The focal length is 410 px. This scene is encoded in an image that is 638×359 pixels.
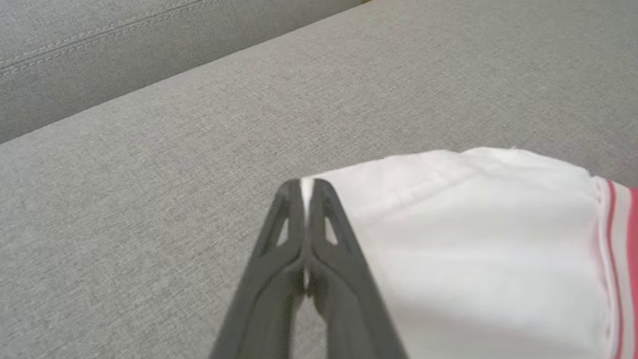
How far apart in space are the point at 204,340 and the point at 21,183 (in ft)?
0.437

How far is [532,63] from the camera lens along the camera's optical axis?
0.300 metres

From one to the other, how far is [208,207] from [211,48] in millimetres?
246

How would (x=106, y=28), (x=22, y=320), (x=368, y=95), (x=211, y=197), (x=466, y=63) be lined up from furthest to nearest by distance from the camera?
(x=106, y=28)
(x=466, y=63)
(x=368, y=95)
(x=211, y=197)
(x=22, y=320)

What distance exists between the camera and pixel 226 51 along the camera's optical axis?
403 millimetres

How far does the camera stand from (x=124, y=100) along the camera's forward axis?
261mm

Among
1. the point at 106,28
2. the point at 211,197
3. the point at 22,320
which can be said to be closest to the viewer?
the point at 22,320

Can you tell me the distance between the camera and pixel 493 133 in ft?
0.811

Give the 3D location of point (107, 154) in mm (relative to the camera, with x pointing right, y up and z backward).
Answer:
(-115, 14, -218)

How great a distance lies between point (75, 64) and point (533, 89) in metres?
0.353

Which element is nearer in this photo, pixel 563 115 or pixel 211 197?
pixel 211 197

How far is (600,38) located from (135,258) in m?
0.386

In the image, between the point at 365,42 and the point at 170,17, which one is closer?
the point at 365,42

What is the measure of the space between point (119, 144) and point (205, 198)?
0.067 meters

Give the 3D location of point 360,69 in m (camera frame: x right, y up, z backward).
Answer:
(0.029, 0.077, -0.280)

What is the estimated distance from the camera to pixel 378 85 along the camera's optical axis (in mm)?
269

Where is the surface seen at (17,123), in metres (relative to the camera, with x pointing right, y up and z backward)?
(-0.240, 0.044, -0.310)

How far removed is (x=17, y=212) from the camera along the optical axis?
19.1cm

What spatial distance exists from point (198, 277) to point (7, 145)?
166mm

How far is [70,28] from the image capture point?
322mm

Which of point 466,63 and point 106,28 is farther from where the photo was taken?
point 106,28

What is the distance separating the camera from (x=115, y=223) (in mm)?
189

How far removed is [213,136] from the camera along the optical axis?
22.9 cm
